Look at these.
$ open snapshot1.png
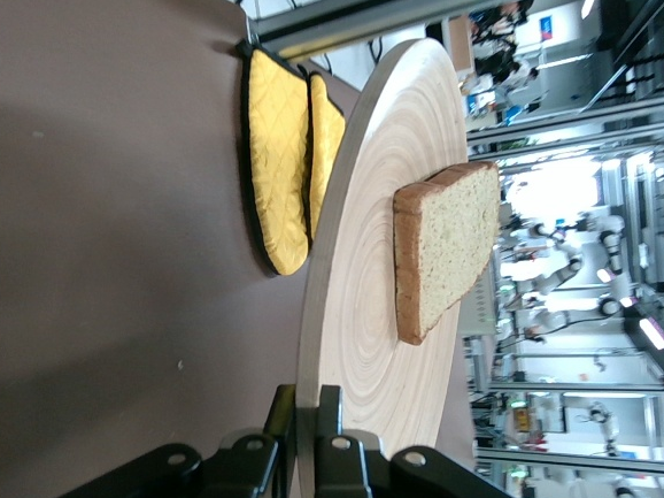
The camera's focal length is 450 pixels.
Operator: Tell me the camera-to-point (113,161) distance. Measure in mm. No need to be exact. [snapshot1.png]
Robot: It's roughly 302 mm from the lens.
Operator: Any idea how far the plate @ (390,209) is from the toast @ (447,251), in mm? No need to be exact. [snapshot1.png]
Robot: 75 mm
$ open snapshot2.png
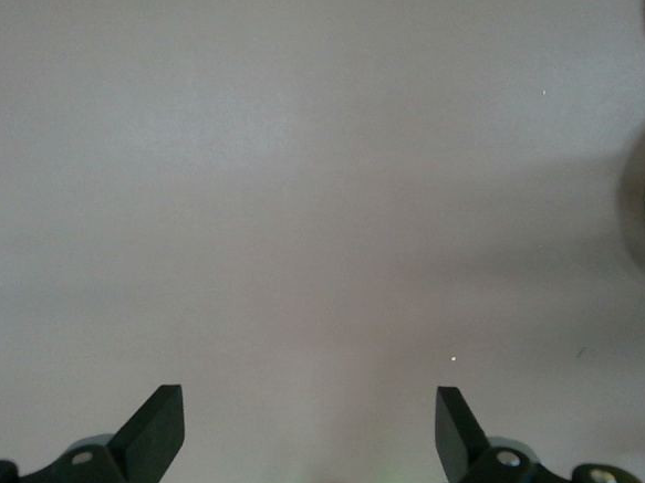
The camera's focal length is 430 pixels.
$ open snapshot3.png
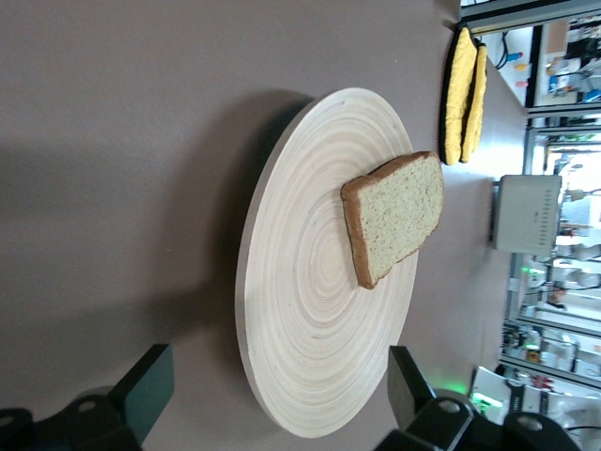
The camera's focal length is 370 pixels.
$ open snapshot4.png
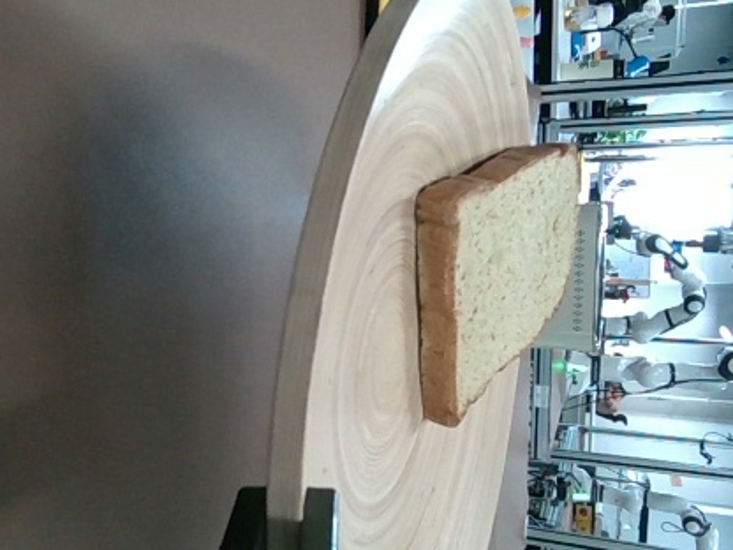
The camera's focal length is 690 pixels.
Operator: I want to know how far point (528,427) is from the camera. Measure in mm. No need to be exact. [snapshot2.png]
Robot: Depth: 648 mm.
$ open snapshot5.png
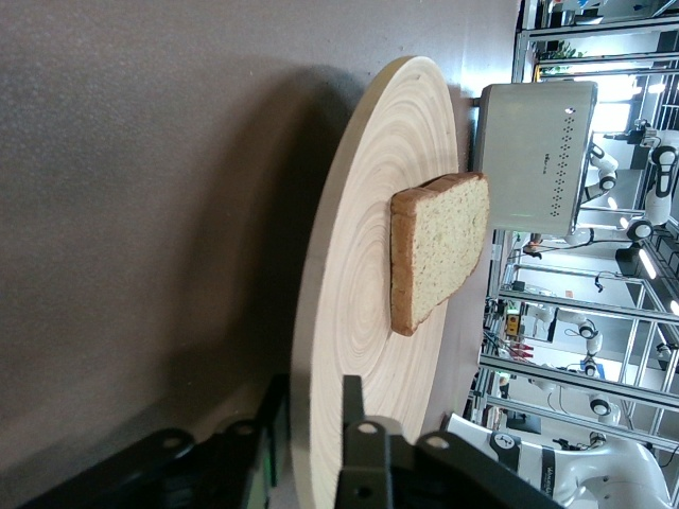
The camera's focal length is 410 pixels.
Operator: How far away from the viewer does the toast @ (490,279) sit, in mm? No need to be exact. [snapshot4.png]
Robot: 318 mm from the camera.
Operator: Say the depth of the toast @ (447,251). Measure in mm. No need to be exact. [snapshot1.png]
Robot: It's about 332 mm away.
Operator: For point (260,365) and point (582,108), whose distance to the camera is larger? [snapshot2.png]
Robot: Point (260,365).
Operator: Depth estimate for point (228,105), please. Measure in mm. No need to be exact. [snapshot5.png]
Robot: Somewhere near 157 mm.
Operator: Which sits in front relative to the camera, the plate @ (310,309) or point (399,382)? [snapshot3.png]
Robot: Going with point (399,382).
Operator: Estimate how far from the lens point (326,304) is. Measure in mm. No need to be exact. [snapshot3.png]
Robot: Somewhere near 349 mm.
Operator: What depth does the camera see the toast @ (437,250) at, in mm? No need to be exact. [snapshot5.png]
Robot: Somewhere near 333 mm.
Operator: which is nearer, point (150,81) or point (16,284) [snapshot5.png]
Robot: Point (16,284) is nearer the lens.
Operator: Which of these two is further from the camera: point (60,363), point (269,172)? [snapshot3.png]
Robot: The farther one is point (269,172).
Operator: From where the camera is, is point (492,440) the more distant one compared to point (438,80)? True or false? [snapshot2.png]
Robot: true
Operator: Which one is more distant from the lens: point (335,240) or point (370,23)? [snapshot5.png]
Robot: Looks like point (370,23).
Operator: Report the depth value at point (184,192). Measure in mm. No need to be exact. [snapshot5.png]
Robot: The camera is 143 mm from point (184,192).
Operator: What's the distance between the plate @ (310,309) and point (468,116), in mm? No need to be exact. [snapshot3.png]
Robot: The distance is about 551 mm.
